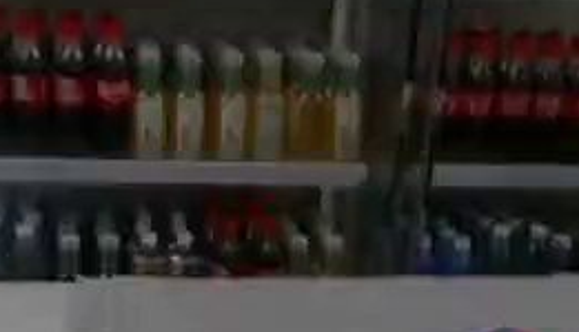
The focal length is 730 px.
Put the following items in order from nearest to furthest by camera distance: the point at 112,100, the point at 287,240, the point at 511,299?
the point at 511,299, the point at 112,100, the point at 287,240

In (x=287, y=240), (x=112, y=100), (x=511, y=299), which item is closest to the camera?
(x=511, y=299)

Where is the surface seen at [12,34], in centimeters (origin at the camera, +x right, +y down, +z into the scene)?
(-47.6, -22.6, 123.3)

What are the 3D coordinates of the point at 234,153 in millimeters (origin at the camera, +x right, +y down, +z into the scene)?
(-104, -20, 1334)

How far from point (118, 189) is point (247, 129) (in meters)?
0.359

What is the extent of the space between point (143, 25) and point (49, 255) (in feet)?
1.807

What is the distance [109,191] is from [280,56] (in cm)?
46.5

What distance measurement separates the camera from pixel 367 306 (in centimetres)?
56.5

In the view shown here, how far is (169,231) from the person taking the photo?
1.399 metres

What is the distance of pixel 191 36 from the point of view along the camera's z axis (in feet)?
5.276

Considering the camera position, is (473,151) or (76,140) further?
(473,151)

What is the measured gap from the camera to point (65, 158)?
4.045ft

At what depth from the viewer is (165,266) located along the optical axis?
132.8 centimetres

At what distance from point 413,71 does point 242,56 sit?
0.309 m

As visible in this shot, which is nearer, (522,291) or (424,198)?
(522,291)

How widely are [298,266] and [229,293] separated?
2.746ft

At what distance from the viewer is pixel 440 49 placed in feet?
4.089

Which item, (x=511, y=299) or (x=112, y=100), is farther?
(x=112, y=100)

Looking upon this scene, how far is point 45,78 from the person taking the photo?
1.232 meters

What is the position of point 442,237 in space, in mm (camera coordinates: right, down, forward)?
(301, 148, 1506)

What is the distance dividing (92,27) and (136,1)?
27.9cm

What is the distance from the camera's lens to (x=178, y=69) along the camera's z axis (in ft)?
4.260

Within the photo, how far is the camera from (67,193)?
1484 mm
